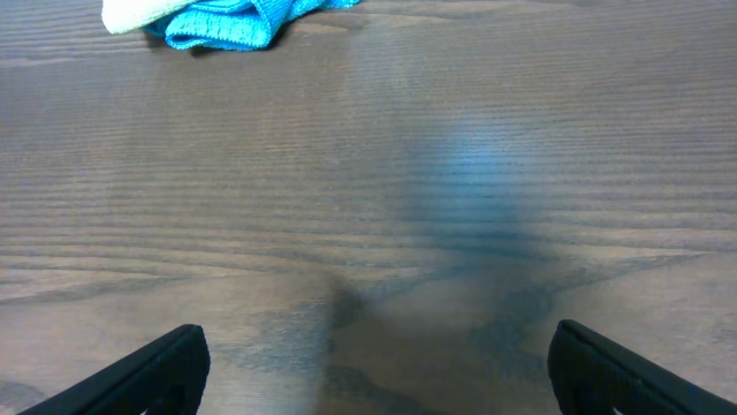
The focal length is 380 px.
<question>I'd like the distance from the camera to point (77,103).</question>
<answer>Point (77,103) sits about 26.8 cm away.</answer>
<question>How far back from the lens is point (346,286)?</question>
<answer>18.3 cm from the camera.</answer>
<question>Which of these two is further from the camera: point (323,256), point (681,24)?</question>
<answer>point (681,24)</answer>
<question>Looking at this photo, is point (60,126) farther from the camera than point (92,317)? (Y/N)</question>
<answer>Y</answer>
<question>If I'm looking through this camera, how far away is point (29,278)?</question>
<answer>About 20.6 cm from the camera.</answer>
